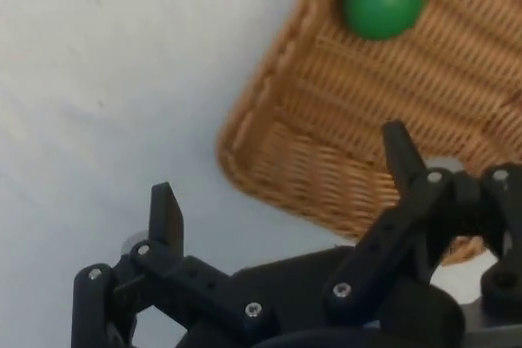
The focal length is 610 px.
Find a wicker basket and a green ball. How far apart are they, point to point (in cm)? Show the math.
Wicker basket: pixel (300, 144), depth: about 40.8 cm
Green ball: pixel (374, 19), depth: about 32.0 cm
Offset across the image: about 5.5 cm
Depth offset = 40.8 - 32.0 = 8.8 cm
Total distance = sqrt(offset across the image^2 + depth offset^2) = sqrt(5.5^2 + 8.8^2) = 10.4 cm
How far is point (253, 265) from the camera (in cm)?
51.1
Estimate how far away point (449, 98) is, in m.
0.383
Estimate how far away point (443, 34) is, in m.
0.358
